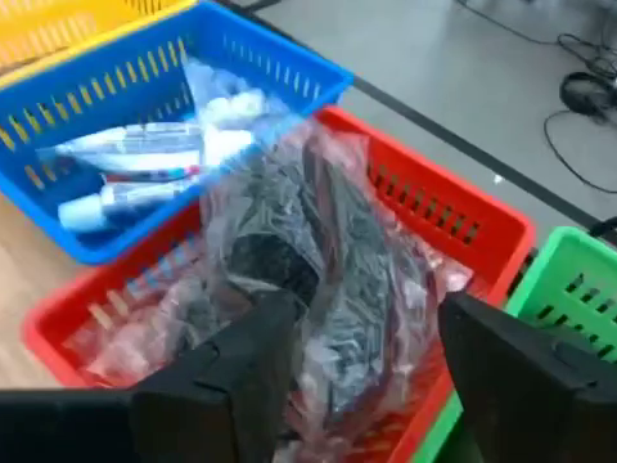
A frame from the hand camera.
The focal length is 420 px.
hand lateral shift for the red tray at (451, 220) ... 4.4 centimetres to the right
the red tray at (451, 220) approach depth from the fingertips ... 7.5 centimetres
